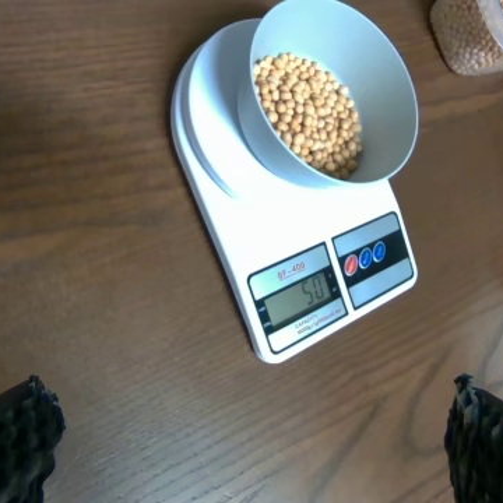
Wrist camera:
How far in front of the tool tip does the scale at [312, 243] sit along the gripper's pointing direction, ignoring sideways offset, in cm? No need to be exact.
The approach-axis offset between the TCP and the scale at [312, 243] is 22 centimetres.
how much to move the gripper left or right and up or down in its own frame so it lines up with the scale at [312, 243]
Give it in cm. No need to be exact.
The alignment correction needed for the scale at [312, 243] in the gripper's frame is 4 centimetres to the right and 6 centimetres down.
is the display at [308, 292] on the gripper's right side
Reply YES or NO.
YES
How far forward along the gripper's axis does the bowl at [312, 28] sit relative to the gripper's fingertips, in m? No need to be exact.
Along where the gripper points, the separation between its tips and the bowl at [312, 28] is 0.26 metres.
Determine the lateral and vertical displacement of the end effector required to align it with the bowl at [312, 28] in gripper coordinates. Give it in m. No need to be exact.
The alignment correction needed for the bowl at [312, 28] in the end effector's frame is 0.04 metres to the right and 0.07 metres up.
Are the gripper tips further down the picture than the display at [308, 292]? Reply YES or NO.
YES.
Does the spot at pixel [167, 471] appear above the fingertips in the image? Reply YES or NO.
NO.
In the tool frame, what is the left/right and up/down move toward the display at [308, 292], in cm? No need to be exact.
To line the gripper up with the display at [308, 292] in its own frame, it should move 3 centimetres to the right and 9 centimetres down.
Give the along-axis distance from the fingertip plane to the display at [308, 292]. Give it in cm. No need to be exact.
The forward offset of the display at [308, 292] from the gripper's fingertips along the approach axis is 20 centimetres.
